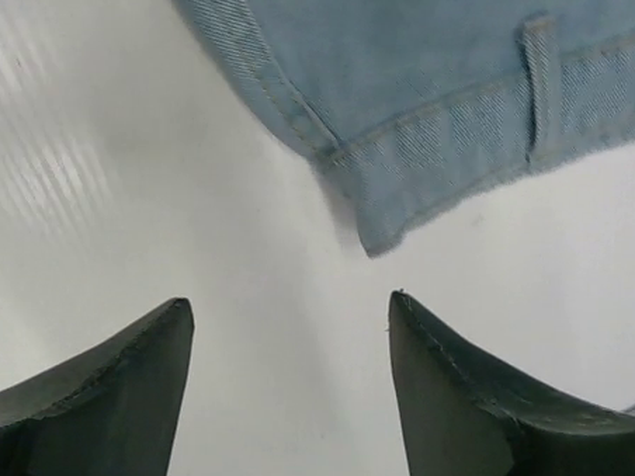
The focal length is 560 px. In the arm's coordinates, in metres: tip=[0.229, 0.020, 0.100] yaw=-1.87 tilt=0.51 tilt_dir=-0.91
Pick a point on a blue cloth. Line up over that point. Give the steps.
Blue cloth: pixel (441, 47)
Spot straight below the gripper: (235, 201)
Error right in the picture ≈ 0.076 m
Error up in the picture ≈ 0.055 m
Picture right, in the arm's axes = (cos(yaw), sin(yaw)) = (cos(-1.87), sin(-1.87)) = (-0.295, -0.956)
Picture up, in the arm's axes = (-sin(yaw), cos(yaw)) = (0.956, -0.295)
Move = error right · picture right + error up · picture up = 0.076 · (-0.295, -0.956) + 0.055 · (0.956, -0.295) = (0.030, -0.089) m
Goal = tip + move = (0.229, 0.020) + (0.030, -0.089) = (0.259, -0.069) m
Distance to move = √(0.030² + (-0.089)²) = 0.094 m
Already lined up (within 0.02 m)? 0.094 ≥ 0.02, so no
